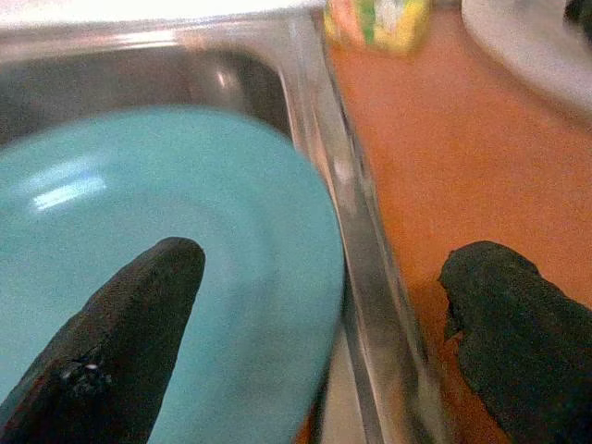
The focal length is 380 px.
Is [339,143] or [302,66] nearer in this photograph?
[339,143]

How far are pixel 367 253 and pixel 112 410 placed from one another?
0.326 ft

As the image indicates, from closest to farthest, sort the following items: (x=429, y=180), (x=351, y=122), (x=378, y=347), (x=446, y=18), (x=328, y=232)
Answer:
(x=378, y=347)
(x=328, y=232)
(x=429, y=180)
(x=351, y=122)
(x=446, y=18)

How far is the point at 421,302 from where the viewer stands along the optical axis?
132mm

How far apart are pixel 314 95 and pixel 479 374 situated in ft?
0.627

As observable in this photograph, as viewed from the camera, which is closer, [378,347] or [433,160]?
[378,347]

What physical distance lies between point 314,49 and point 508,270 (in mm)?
245

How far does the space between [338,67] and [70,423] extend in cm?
26.2

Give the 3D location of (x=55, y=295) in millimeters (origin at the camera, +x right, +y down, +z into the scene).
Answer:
(-112, 35, 172)

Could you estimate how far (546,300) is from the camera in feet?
0.231

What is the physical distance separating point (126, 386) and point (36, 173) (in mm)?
200

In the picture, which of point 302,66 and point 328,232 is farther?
point 302,66

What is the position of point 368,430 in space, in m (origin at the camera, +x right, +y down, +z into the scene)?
(0.019, 0.056, 0.098)

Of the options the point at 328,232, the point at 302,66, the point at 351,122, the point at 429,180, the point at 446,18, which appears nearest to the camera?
the point at 328,232

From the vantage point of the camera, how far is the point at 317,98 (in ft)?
0.758

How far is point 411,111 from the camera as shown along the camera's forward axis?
0.222 meters

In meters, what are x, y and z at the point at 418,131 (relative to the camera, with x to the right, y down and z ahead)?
(0.069, -0.049, 0.207)

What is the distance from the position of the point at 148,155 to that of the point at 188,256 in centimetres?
14.1

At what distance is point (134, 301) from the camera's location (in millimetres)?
70

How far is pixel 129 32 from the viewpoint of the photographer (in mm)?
318

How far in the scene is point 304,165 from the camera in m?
0.169

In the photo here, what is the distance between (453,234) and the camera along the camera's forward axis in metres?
0.153

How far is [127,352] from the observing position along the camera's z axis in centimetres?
6.4
